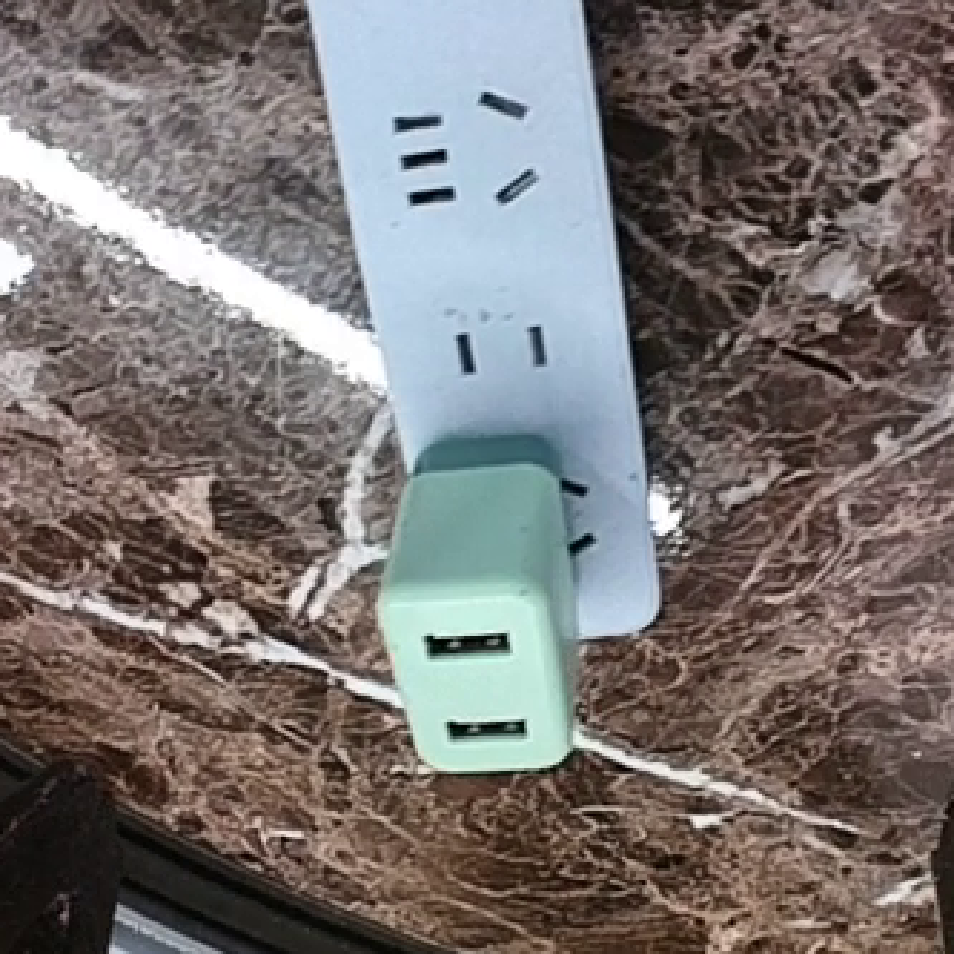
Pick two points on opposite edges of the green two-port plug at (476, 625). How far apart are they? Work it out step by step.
Actual size ≈ 5.1 cm
Opposite edges: (466, 464), (486, 772)
Apparent size = √((486 − 466)² + (772 − 464)²) = 309 px
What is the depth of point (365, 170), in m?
0.160
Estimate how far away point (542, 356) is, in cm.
17.0
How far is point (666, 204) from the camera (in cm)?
18.7
